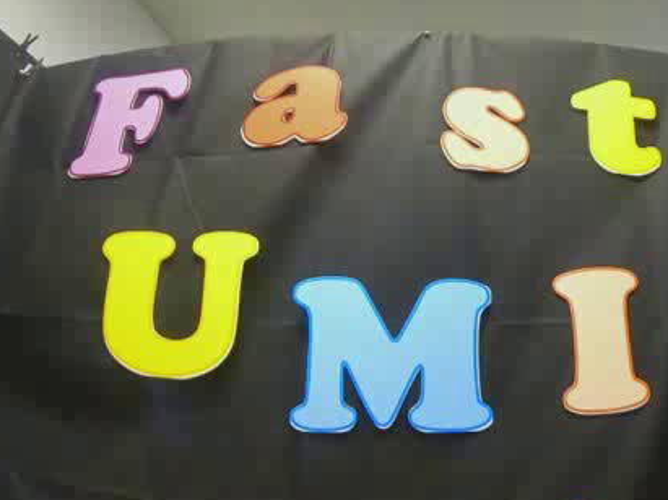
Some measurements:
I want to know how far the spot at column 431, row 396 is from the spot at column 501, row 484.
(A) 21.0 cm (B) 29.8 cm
(A)
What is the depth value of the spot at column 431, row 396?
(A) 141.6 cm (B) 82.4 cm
(B)
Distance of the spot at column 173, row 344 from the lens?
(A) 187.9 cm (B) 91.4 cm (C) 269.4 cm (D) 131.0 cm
(B)
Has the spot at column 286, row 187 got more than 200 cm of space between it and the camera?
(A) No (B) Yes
(A)
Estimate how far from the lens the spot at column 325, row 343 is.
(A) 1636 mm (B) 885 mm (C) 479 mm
(B)
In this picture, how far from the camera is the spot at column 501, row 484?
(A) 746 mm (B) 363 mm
(A)
